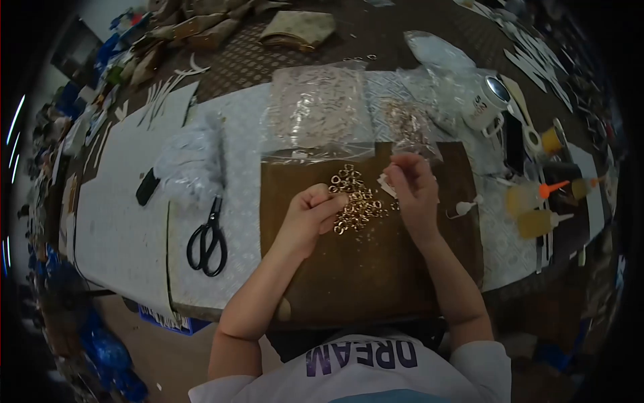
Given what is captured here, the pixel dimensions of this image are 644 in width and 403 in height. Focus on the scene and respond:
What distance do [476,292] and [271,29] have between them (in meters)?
0.836

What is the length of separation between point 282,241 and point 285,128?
0.255 meters

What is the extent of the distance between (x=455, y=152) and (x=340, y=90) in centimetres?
29.6

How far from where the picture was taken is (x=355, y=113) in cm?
40.3

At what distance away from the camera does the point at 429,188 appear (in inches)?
9.67

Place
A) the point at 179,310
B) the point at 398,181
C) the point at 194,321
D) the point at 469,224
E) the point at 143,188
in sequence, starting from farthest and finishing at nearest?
the point at 194,321 → the point at 143,188 → the point at 179,310 → the point at 469,224 → the point at 398,181

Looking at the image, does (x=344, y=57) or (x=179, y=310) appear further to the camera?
(x=344, y=57)

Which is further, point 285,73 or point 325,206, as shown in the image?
point 285,73

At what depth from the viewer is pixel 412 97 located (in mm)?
418

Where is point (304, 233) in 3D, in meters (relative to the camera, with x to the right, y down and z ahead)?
(-0.017, 0.035, 0.278)

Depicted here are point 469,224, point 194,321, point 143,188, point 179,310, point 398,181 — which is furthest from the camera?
point 194,321

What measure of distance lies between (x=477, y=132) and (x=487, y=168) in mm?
98

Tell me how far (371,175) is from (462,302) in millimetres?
292

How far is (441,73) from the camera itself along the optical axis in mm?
392

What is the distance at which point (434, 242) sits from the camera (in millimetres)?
261

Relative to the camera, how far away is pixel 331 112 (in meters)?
0.405

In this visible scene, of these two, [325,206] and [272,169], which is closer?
[325,206]

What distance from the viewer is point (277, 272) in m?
0.285

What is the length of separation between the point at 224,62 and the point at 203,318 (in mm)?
752

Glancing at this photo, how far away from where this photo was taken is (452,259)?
265 millimetres

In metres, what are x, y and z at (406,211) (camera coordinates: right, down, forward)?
(0.121, 0.005, 0.261)

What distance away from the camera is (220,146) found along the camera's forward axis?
430 millimetres

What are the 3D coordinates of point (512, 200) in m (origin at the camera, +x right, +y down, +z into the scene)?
(0.506, -0.021, 0.354)
